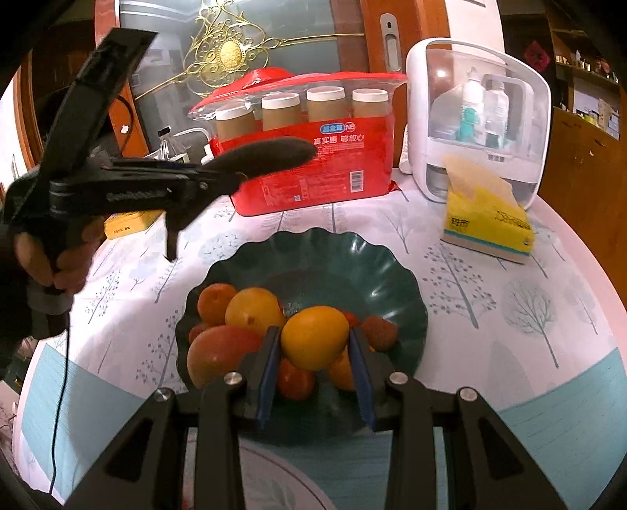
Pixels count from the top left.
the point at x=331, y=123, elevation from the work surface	5 inches
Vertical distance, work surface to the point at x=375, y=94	7 inches
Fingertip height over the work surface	3 inches
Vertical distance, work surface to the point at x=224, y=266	1 inch
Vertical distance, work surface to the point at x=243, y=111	7 inches
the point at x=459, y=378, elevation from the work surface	0 inches
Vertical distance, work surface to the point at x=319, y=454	0 inches
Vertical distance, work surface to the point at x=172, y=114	9 inches
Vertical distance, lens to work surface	8 inches
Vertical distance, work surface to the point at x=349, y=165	3 inches
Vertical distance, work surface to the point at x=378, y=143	4 inches
